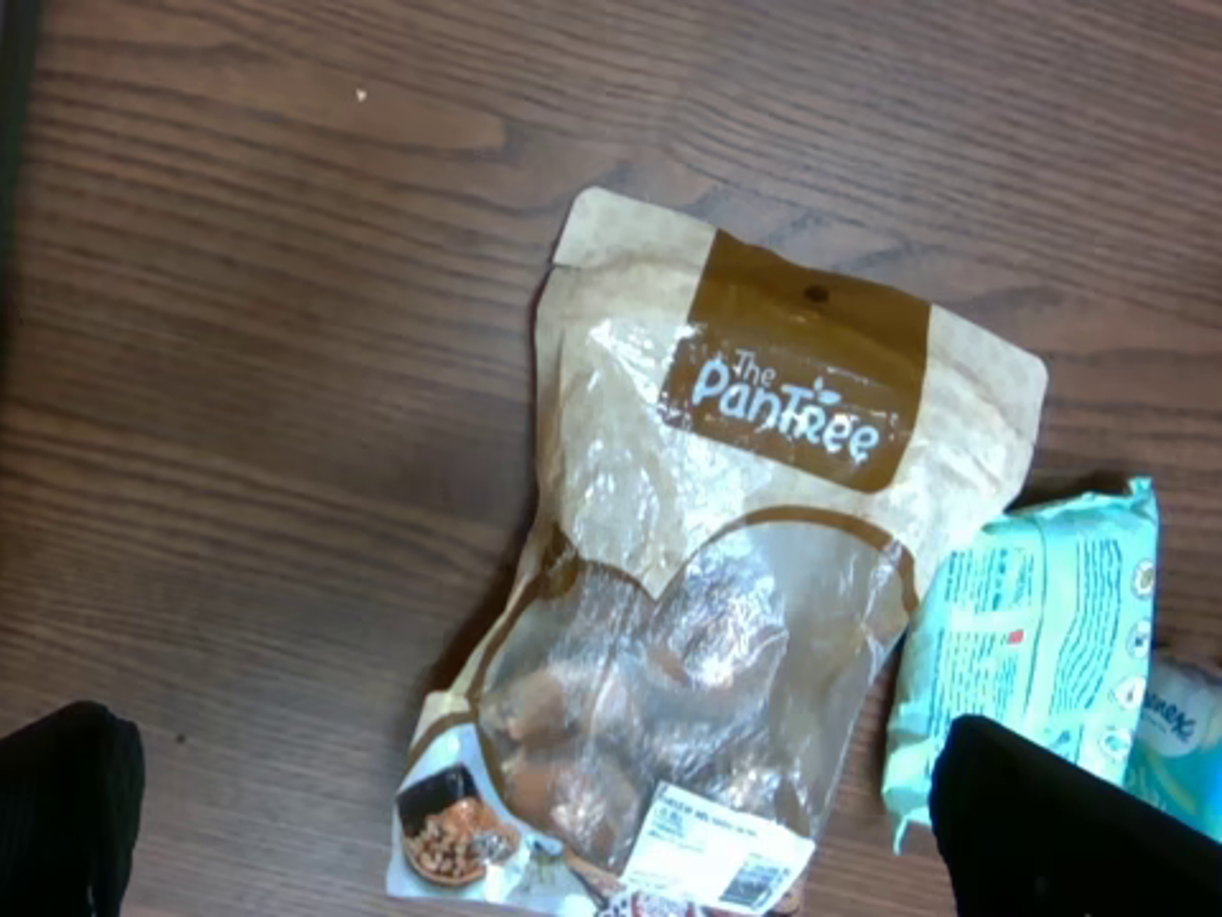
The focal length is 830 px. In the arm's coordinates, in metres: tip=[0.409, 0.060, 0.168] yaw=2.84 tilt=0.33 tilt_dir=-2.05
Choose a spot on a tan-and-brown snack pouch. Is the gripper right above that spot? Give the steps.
Tan-and-brown snack pouch: at (787, 419)
Where the gripper would land: (492, 494)
Gap right in the image ≈ 0.082 m
Gap up in the image ≈ 0.027 m
Image right, in the arm's axes = (cos(yaw), sin(yaw)) = (cos(2.84), sin(2.84)) = (-0.955, 0.297)
Image up, in the arm's axes = (-sin(yaw), cos(yaw)) = (-0.297, -0.955)
Move = gap right · image right + gap up · image up = 0.082 · (-0.955, 0.297) + 0.027 · (-0.297, -0.955) = (-0.086, -0.001) m
Target = tip + move = (0.409, 0.060) + (-0.086, -0.001) = (0.323, 0.059) m
Distance to move = √((-0.086)² + (-0.001)²) = 0.086 m
Lined up (within 0.02 m)? 0.086 ≥ 0.02, so no
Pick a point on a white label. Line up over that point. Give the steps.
White label: at (719, 857)
Where the gripper would land: (492, 494)
Gap right in the image ≈ 0.067 m
Gap up in the image ≈ -0.105 m
Image right, in the arm's axes = (cos(yaw), sin(yaw)) = (cos(2.84), sin(2.84)) = (-0.955, 0.297)
Image up, in the arm's axes = (-sin(yaw), cos(yaw)) = (-0.297, -0.955)
Move = gap right · image right + gap up · image up = 0.067 · (-0.955, 0.297) + (-0.105) · (-0.297, -0.955) = (-0.033, 0.120) m
Target = tip + move = (0.409, 0.060) + (-0.033, 0.120) = (0.376, 0.180) m
Distance to move = √((-0.033)² + 0.120²) = 0.124 m
Already lined up (within 0.02 m)? 0.124 ≥ 0.02, so no
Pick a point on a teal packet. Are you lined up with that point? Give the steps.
Teal packet: at (1029, 627)
Where the gripper would land: (492, 494)
Gap right in the image ≈ 0.165 m
Gap up in the image ≈ -0.038 m
Image right, in the arm's axes = (cos(yaw), sin(yaw)) = (cos(2.84), sin(2.84)) = (-0.955, 0.297)
Image up, in the arm's axes = (-sin(yaw), cos(yaw)) = (-0.297, -0.955)
Move = gap right · image right + gap up · image up = 0.165 · (-0.955, 0.297) + (-0.038) · (-0.297, -0.955) = (-0.146, 0.085) m
Target = tip + move = (0.409, 0.060) + (-0.146, 0.085) = (0.263, 0.145) m
Distance to move = √((-0.146)² + 0.085²) = 0.169 m
Lined up (within 0.02 m)? 0.169 ≥ 0.02, so no
